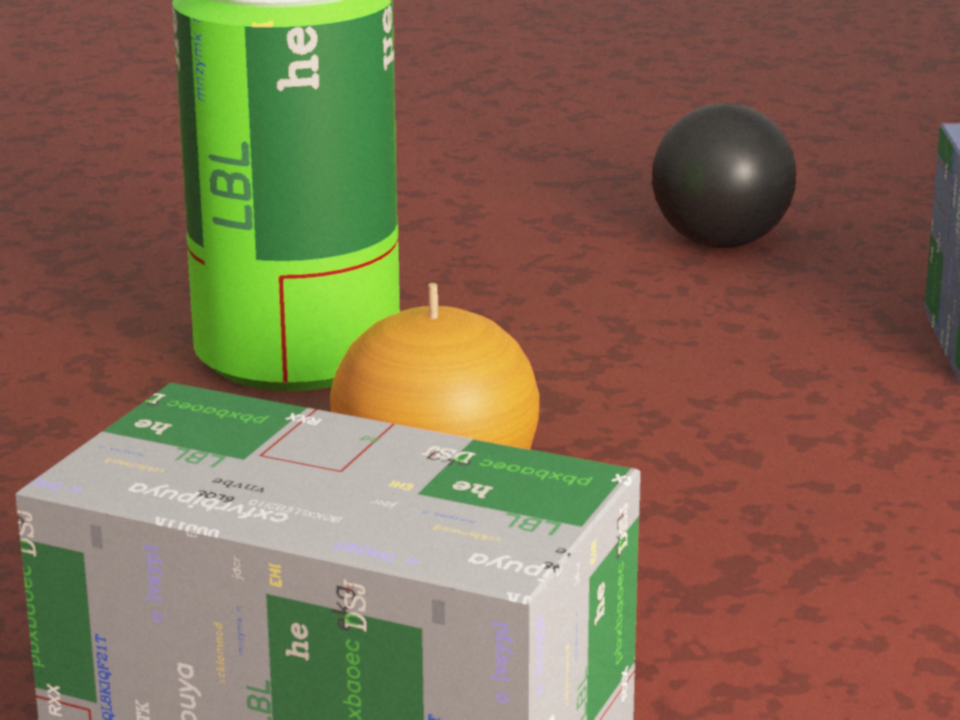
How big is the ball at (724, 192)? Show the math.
Physical size ≈ 5.6 cm
Edges: (724, 103), (724, 247)
Size in pixels = 247 − 103 = 144 px
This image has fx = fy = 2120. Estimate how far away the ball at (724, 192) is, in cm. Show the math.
Distance from the camera = focal length × physical size / size in pixels = 2120 × 5.6 / 144 = 82.4 cm
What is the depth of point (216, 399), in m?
0.529
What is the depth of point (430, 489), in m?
0.483
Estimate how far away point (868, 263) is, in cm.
82.7
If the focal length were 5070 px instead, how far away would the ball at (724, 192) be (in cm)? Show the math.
Distance from the camera = focal length × physical size / size in pixels = 5070 × 5.6 / 144 = 197.2 cm
